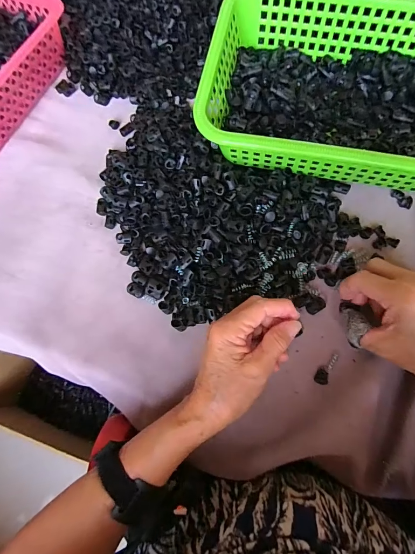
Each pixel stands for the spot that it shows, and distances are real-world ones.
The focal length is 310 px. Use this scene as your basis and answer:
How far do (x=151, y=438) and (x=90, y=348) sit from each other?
0.126 meters

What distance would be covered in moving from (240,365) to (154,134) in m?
0.316

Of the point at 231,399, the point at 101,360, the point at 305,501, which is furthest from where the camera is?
the point at 101,360

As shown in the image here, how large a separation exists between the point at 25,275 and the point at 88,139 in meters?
0.211

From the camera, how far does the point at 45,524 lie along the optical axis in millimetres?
257

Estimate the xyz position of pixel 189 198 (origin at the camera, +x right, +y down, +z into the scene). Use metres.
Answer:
(-0.019, -0.089, 0.361)

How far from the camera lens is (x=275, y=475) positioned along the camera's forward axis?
30.8 centimetres

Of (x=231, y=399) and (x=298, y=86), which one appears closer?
(x=231, y=399)

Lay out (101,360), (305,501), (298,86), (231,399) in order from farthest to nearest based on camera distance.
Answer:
(298,86)
(101,360)
(305,501)
(231,399)

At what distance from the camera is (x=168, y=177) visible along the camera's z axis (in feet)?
1.233

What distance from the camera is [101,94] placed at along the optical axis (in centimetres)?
47.6

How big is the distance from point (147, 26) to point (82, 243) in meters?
0.347

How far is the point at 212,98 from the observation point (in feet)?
1.141

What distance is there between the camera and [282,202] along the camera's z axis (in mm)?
335

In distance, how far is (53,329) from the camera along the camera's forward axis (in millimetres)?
352

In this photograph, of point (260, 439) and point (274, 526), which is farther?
point (260, 439)

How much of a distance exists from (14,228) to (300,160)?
355 millimetres

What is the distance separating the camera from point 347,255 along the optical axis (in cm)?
34.9

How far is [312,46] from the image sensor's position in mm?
407

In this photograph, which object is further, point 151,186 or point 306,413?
point 151,186

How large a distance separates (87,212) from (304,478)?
39.0cm

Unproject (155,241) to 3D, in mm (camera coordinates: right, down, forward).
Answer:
(-61, -41, 369)

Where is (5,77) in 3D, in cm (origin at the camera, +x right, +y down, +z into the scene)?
(-25.7, -25.3, 41.7)
